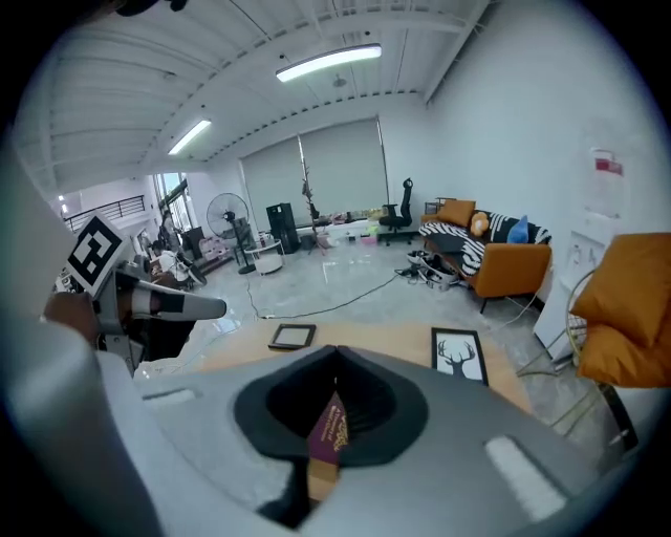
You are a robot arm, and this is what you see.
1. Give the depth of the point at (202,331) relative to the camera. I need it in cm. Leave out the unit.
140.4
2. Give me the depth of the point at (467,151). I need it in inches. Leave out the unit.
80.9
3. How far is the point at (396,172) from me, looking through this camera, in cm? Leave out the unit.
283.3
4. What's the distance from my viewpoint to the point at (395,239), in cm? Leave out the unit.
305.7
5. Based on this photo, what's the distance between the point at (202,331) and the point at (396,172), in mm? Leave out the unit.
4082
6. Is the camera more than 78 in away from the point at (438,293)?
No
